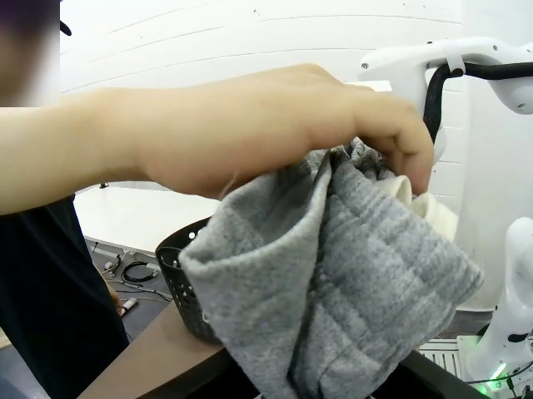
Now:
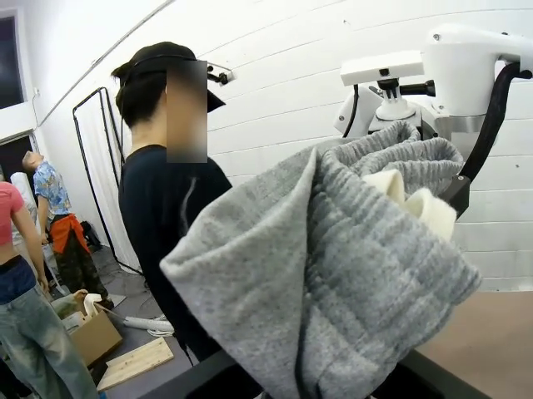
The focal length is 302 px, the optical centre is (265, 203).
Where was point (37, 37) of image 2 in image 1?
out of view
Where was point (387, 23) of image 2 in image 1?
[294, 18]
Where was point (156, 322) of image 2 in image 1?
hidden
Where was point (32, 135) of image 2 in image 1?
out of view
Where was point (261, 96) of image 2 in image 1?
[163, 74]
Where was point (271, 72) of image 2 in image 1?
[176, 52]
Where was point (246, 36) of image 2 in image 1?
[161, 15]
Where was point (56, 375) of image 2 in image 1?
out of view
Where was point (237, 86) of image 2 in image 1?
[144, 61]
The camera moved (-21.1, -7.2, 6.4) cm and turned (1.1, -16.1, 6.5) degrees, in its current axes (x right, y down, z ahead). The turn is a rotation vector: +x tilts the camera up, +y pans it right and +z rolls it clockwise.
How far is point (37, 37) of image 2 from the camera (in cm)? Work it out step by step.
Same point in image 1: out of view, so can't triangulate
Depth ≈ 319.7 cm
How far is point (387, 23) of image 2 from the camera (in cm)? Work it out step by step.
Same point in image 1: (294, 18)
Lens distortion: too large to triangulate
Depth ≈ 131.4 cm
